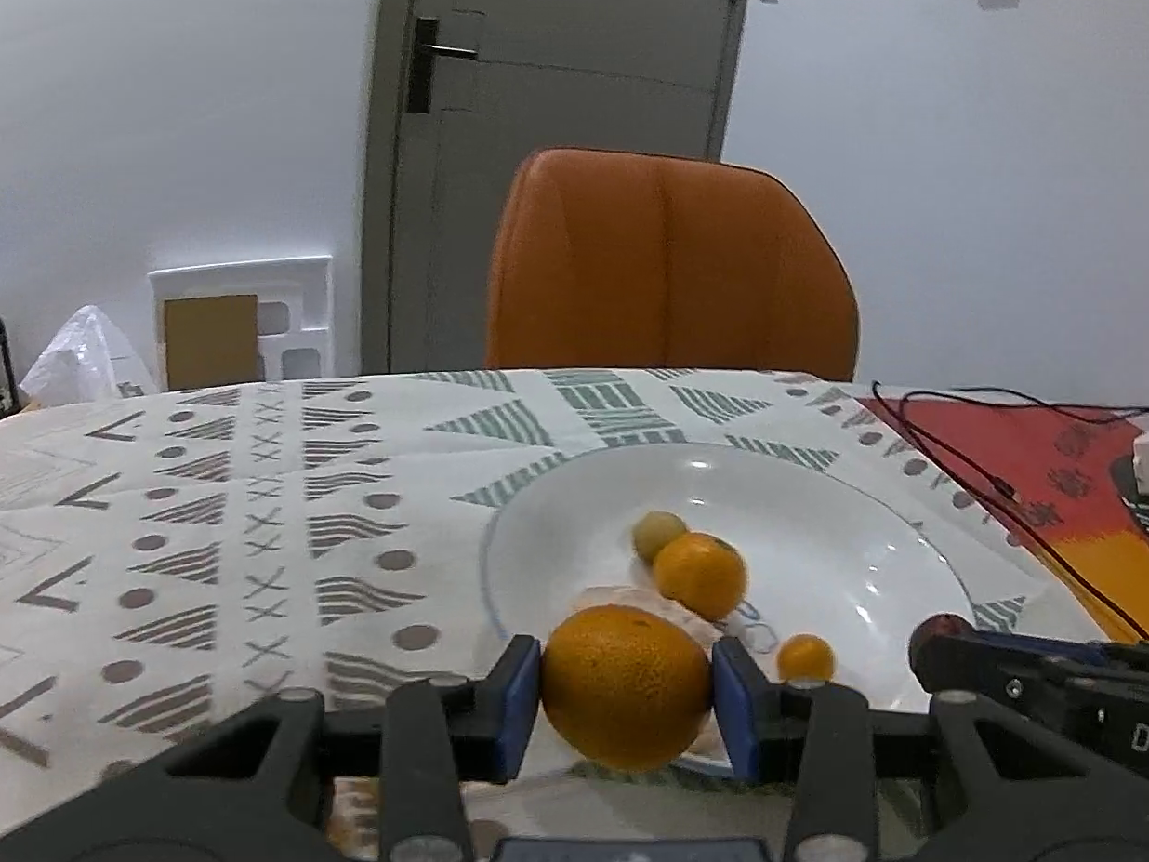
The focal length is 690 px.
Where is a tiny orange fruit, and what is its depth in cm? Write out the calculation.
Pixel: (806, 658)
Edge pixels: (774, 659), (836, 657)
Apparent size = √((836 - 774)² + (659 - 657)²) = 62 px
Real size ≈ 2.4 cm
Distance from the camera = focal length × real size / apparent size = 690 × 2.4 / 62 = 26.7 cm
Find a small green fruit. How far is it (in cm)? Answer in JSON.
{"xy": [659, 530], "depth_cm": 31.0}
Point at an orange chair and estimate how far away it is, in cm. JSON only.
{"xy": [671, 268], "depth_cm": 78.6}
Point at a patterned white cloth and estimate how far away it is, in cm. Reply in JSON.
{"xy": [202, 519], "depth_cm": 30.3}
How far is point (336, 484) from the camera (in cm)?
34.0
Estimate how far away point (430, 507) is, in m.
0.336
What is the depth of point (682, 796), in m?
0.219
